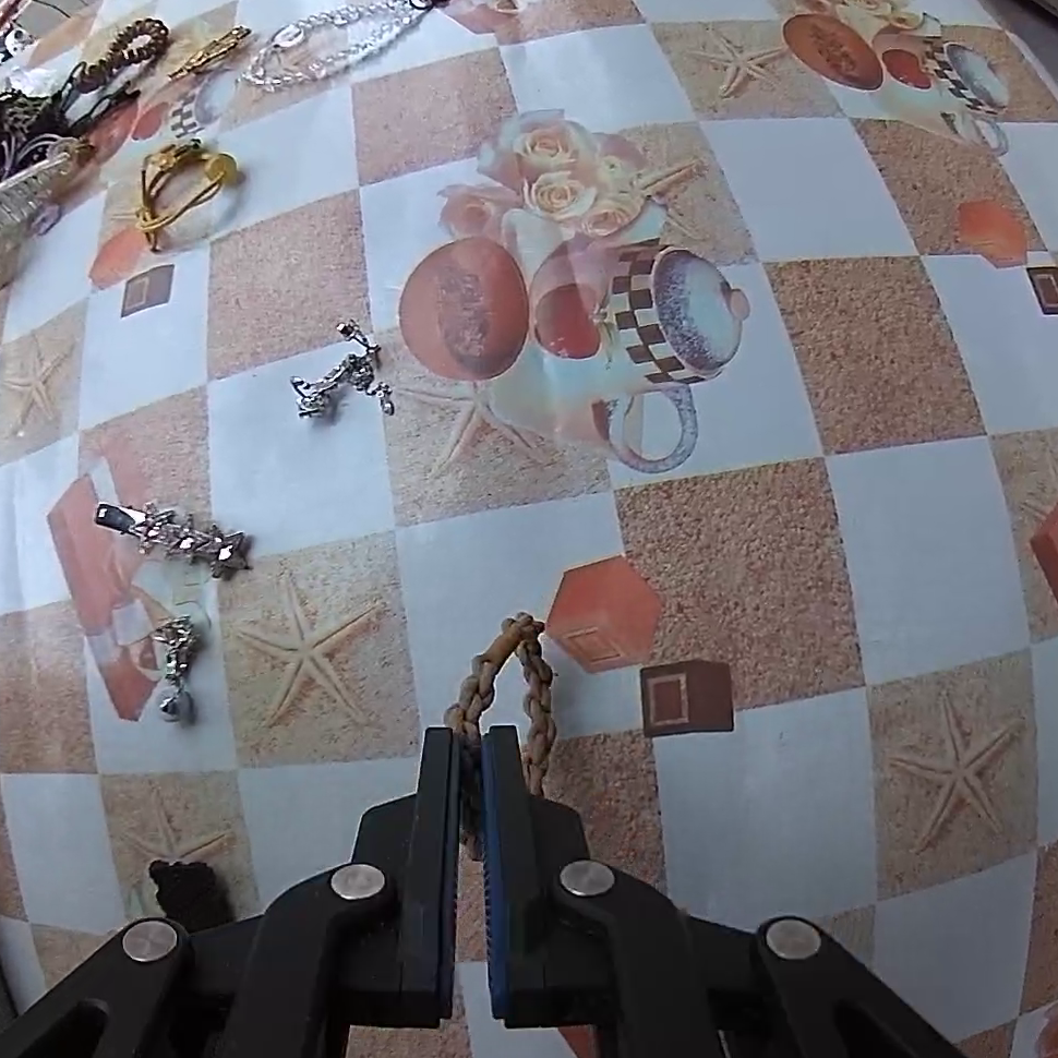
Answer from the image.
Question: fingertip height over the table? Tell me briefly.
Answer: The tool tip's height over the table is 5.8 cm.

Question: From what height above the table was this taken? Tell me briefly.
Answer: The camera is 18.7 cm above the table.

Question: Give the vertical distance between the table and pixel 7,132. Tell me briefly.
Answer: Measured up from the table, pixel 7,132 is at 2.5 cm.

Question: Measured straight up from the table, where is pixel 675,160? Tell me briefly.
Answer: Relative to the table, the height of pixel 675,160 is 0.0 cm.

